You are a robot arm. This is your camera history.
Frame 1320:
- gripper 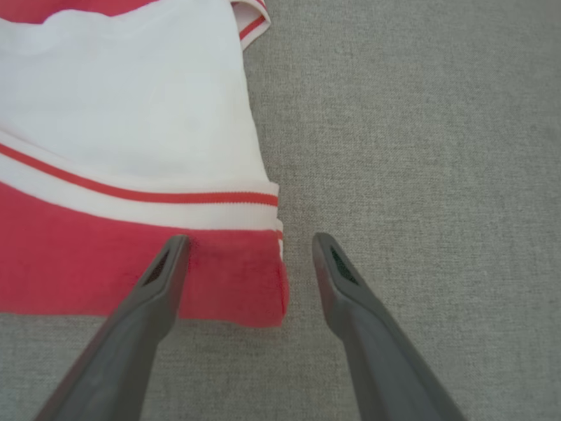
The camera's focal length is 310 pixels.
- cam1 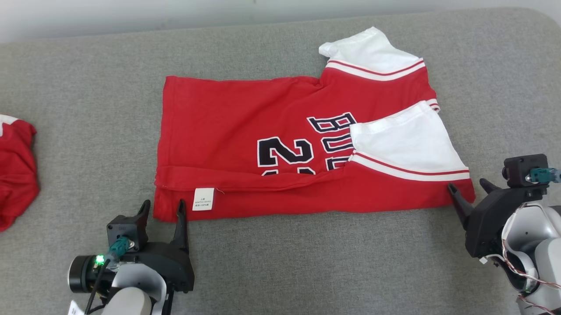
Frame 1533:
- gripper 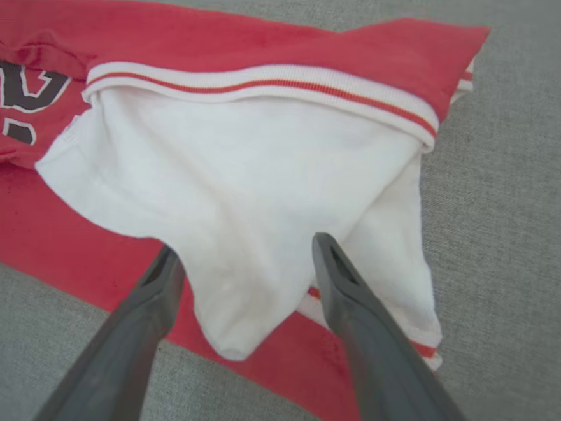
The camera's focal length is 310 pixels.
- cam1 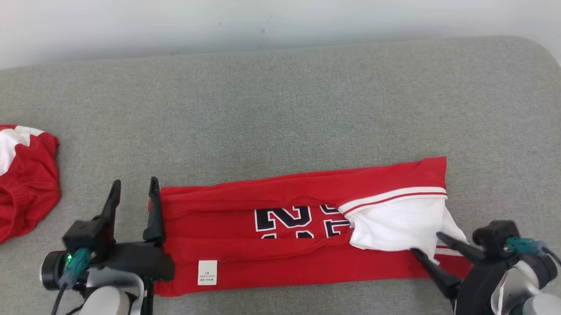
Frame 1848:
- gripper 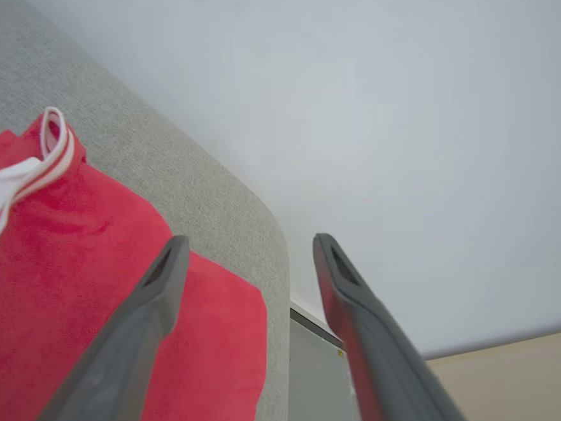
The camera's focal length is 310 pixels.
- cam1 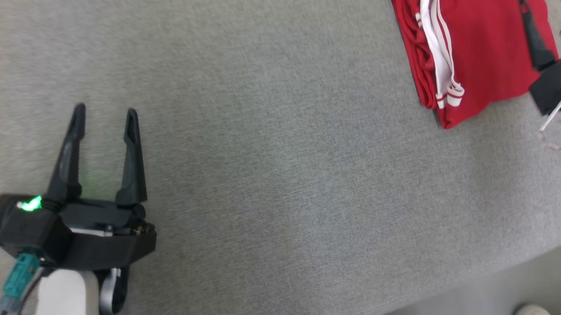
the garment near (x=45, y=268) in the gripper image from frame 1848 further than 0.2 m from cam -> No
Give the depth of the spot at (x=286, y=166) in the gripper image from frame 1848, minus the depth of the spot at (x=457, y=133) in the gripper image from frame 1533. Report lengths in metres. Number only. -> 0.346
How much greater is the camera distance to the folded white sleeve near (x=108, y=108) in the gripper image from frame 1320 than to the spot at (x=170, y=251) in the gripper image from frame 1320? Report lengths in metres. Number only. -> 0.040
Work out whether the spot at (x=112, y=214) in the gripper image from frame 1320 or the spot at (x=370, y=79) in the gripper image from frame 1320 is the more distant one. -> spot at (x=370, y=79) in the gripper image from frame 1320
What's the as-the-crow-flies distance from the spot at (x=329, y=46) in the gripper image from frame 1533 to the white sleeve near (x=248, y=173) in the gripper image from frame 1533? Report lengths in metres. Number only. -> 0.066
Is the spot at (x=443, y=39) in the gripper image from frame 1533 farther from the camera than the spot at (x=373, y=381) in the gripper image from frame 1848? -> Yes
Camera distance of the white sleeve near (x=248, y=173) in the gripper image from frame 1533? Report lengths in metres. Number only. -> 0.134
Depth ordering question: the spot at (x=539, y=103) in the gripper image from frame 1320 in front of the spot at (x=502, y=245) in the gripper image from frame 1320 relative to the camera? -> No
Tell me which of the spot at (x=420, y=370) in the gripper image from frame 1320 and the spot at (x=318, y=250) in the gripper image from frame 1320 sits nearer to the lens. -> spot at (x=420, y=370) in the gripper image from frame 1320
